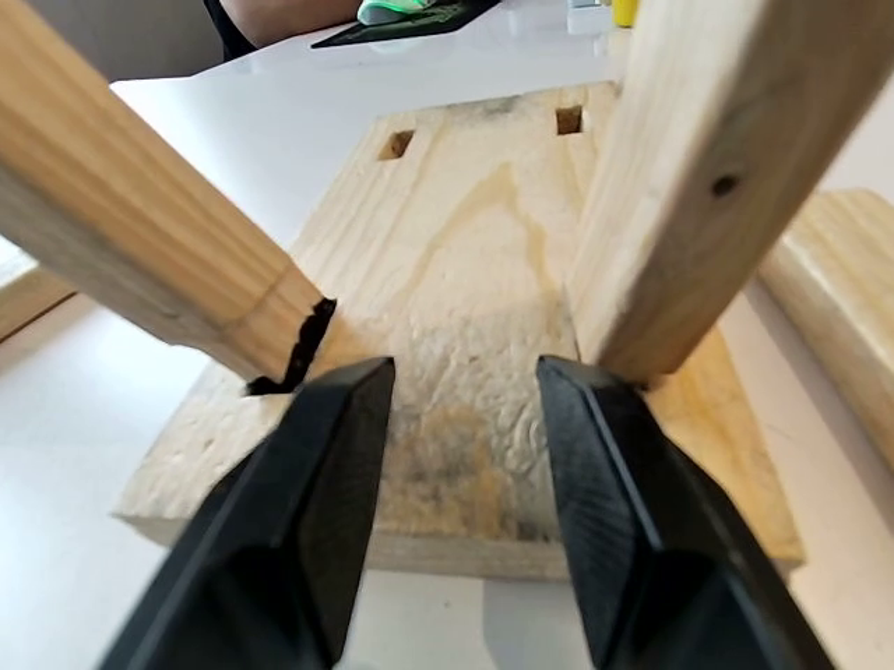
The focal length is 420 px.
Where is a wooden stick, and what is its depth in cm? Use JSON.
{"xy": [233, 303], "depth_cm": 10.6}
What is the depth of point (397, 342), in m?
0.12
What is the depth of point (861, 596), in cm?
8.5
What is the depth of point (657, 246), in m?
0.07
